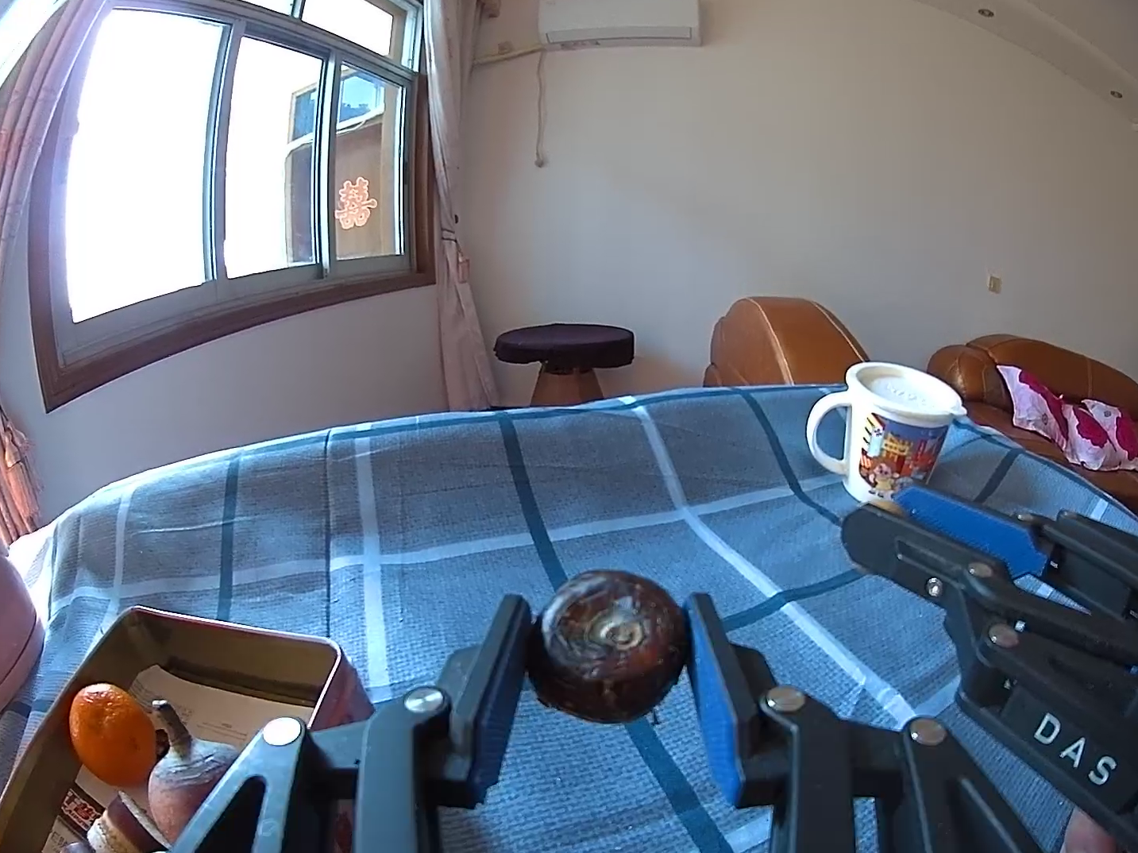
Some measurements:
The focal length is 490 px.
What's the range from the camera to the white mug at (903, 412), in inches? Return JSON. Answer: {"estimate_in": 11.6}
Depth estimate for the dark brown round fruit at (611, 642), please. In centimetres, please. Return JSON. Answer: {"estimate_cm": 10.4}
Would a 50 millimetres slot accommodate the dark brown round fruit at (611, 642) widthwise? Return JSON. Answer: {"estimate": true}
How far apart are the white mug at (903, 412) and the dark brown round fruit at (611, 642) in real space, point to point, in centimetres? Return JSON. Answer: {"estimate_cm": 29.5}
